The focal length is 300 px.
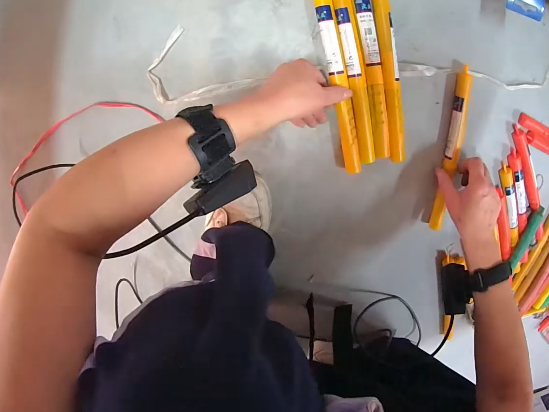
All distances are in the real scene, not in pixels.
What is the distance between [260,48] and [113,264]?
48.2 cm

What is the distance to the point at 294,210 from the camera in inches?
16.69

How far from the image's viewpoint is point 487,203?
0.30 m

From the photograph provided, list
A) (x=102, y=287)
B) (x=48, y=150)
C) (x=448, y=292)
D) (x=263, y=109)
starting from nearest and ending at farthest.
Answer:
(x=263, y=109) < (x=448, y=292) < (x=48, y=150) < (x=102, y=287)

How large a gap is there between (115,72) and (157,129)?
0.26 metres

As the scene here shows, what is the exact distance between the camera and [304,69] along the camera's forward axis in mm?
277

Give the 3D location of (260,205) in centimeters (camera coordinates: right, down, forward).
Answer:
(-1.8, -0.1, 39.4)

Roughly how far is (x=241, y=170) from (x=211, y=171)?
0.114ft

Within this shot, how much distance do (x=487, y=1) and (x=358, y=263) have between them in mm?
454

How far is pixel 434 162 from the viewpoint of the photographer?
1.198 ft

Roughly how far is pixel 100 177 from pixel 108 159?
0.01 metres

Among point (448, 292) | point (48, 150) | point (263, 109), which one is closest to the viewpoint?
point (263, 109)

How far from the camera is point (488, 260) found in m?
0.29

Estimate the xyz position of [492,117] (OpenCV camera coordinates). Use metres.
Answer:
(0.311, -0.128, 0.329)

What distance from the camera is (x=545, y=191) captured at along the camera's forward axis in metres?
0.36

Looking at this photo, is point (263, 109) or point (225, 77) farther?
point (225, 77)

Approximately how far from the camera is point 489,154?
35.3 cm

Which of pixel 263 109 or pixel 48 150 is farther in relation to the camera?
pixel 48 150

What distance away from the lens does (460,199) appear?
1.067 ft

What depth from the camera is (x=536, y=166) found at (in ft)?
1.14

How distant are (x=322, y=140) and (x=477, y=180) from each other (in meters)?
0.21

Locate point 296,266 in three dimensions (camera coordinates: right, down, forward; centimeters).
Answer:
(3.5, 9.8, 47.5)
